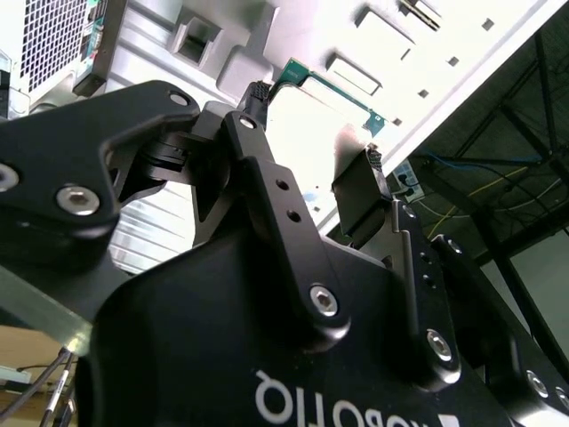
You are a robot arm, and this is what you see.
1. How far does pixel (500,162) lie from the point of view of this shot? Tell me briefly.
It's about 46.5 inches away.
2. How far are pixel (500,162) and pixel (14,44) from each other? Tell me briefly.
Just about 52.2 inches.
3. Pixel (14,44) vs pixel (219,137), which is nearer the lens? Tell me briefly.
Pretty sure it's pixel (219,137).
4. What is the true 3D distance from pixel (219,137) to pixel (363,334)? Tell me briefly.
The distance is about 2.9 inches.
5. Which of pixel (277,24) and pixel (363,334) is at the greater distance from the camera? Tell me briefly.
Pixel (277,24) is further away.
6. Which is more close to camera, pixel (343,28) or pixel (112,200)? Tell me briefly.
The nearer one is pixel (112,200).
